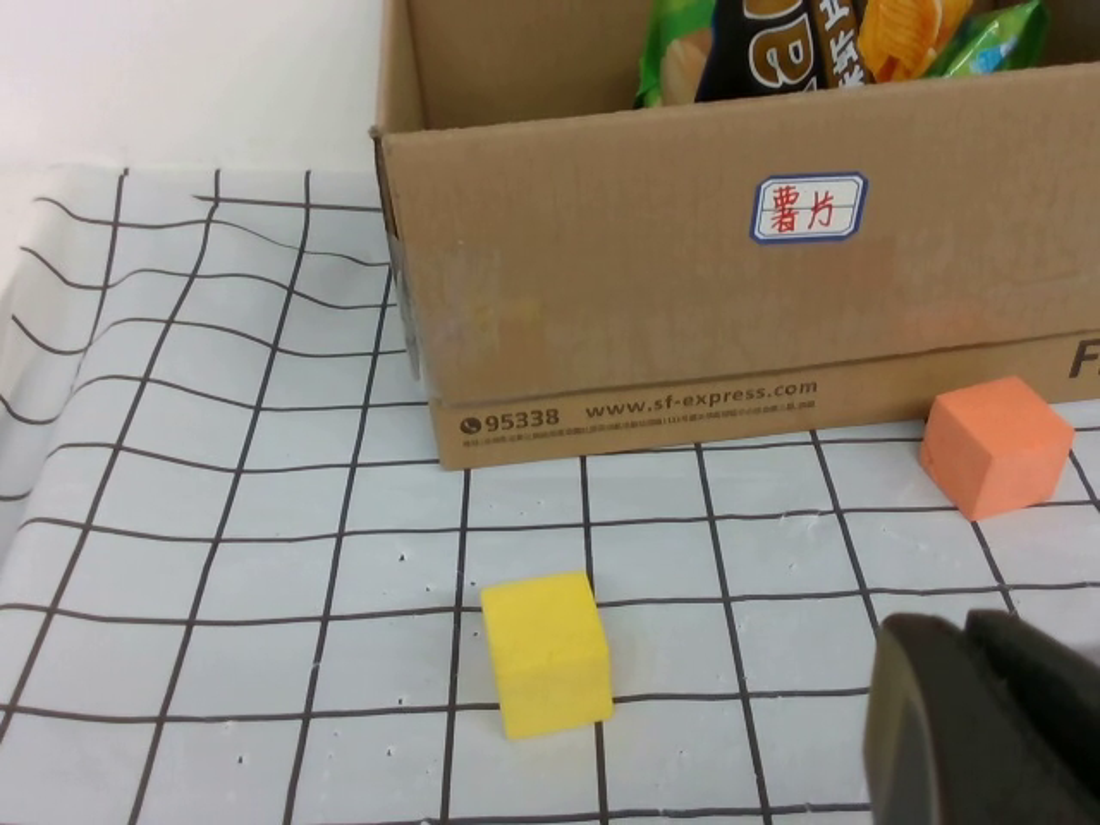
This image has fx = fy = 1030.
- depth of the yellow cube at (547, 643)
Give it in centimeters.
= 32.4
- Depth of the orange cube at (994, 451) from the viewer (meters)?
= 0.375
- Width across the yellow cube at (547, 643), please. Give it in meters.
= 0.035
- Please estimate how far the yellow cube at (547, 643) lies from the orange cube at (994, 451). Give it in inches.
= 7.0
